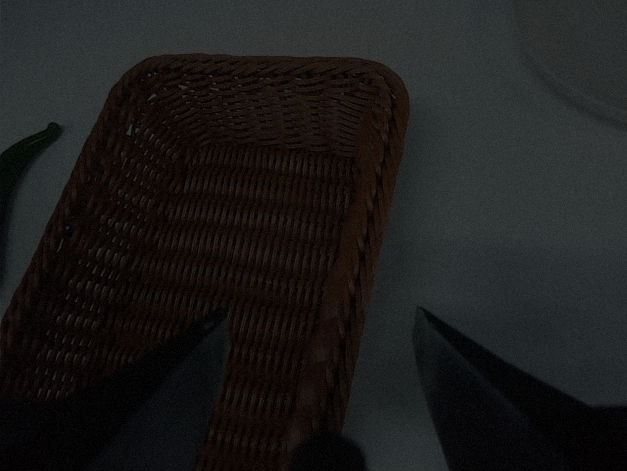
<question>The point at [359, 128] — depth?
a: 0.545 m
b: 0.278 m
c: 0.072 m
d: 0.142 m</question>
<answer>b</answer>
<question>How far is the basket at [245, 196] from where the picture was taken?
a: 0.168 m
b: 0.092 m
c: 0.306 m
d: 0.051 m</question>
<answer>c</answer>
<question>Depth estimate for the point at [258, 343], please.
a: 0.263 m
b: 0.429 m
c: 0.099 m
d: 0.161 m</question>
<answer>a</answer>
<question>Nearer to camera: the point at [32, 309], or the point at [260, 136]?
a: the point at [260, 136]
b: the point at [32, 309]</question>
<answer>b</answer>
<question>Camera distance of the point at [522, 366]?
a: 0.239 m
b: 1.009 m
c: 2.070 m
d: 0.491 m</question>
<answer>a</answer>
